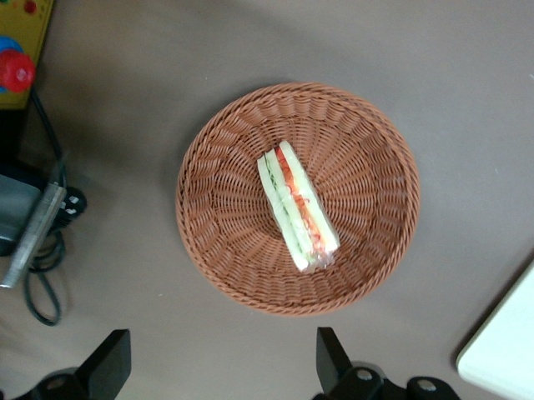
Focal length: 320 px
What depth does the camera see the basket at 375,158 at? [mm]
Approximately 402 mm.
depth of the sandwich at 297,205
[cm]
Maybe 34.7 cm.
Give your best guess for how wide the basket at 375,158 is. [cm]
It measures about 28.8 cm.
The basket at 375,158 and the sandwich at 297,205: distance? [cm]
Just about 13.0 cm.
